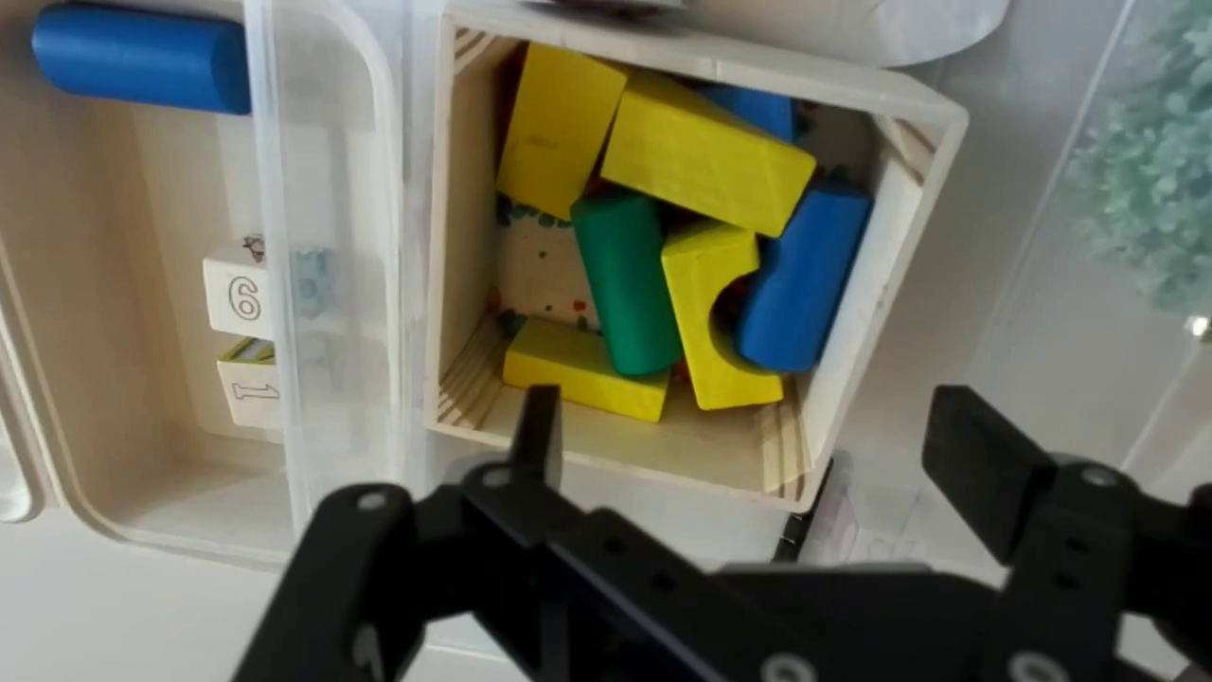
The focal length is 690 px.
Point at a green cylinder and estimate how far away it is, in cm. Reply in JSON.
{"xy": [627, 285], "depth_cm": 23.0}
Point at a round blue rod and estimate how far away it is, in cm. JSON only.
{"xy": [143, 58], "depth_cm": 22.4}
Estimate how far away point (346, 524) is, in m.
0.103
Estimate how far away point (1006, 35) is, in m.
0.213
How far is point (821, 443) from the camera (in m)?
0.220
